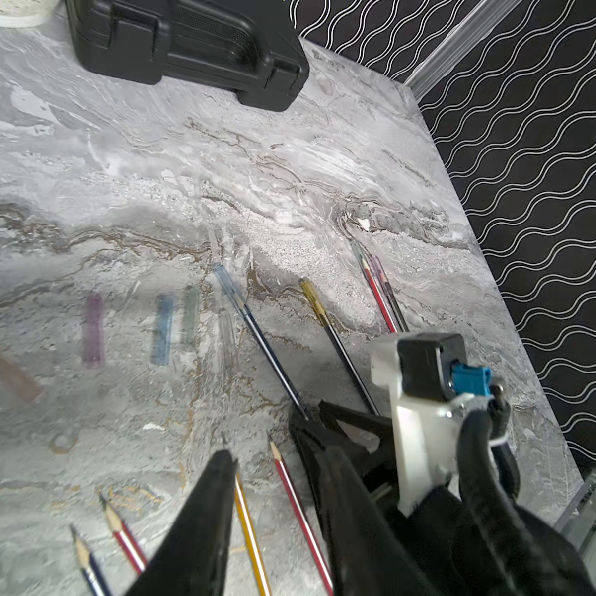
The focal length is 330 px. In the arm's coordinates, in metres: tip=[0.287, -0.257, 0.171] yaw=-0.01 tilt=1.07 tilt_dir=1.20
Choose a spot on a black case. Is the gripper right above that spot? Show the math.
Black case: pixel (188, 45)
Going straight down, the gripper lands at: (147, 472)
Gap right in the picture ≈ -0.033 m, after correcting for the viewing angle (in raw pixels, the point is right of the landing spot)
Gap up in the picture ≈ 0.325 m
Picture right, in the arm's axes = (cos(yaw), sin(yaw)) = (cos(-0.01), sin(-0.01)) = (1.000, -0.010)
Picture up, in the arm's axes = (-sin(yaw), cos(yaw)) = (0.010, 1.000)
Move = gap right × picture right + gap up × picture up = -0.033 × (1.000, -0.010) + 0.325 × (0.010, 1.000) = (-0.030, 0.325) m
Goal = tip + move = (0.287, -0.257) + (-0.030, 0.325) = (0.257, 0.068) m
Distance to move = √((-0.030)² + 0.325²) = 0.326 m
Lined up (within 0.02 m)? 0.326 ≥ 0.02, so no
